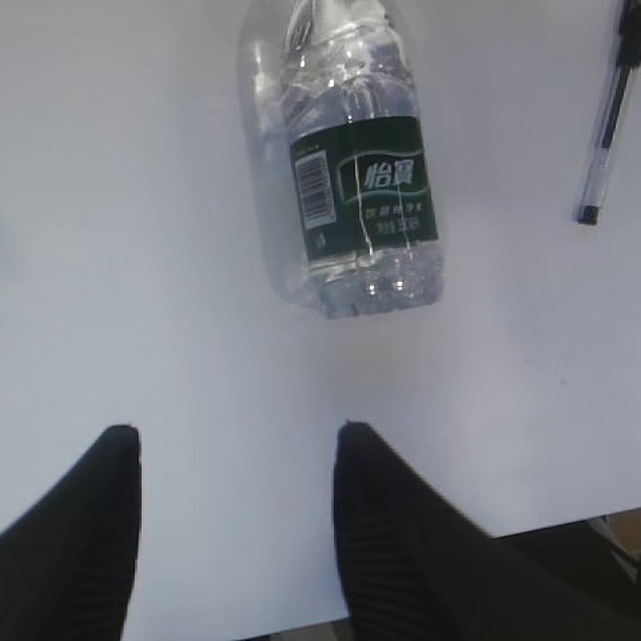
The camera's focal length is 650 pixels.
Input: whats the distance gripper tips -> the bottle seen at (349, 87)
I need it in centimeters. Tell me briefly.
Output: I estimate 20.6cm.
